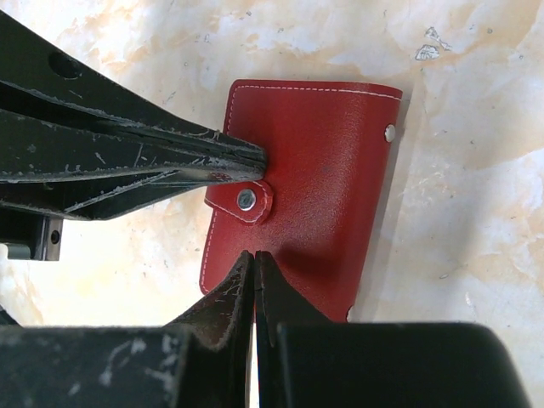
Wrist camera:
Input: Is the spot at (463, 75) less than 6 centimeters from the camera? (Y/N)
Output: N
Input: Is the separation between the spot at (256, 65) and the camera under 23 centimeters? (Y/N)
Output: Y
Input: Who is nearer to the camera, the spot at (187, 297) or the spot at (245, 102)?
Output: spot at (245, 102)
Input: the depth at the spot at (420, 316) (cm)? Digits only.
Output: 14.3
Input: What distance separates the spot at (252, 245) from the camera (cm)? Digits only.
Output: 16.2
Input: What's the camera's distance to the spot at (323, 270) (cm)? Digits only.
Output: 14.2
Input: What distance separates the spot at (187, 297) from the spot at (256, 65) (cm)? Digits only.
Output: 13.3
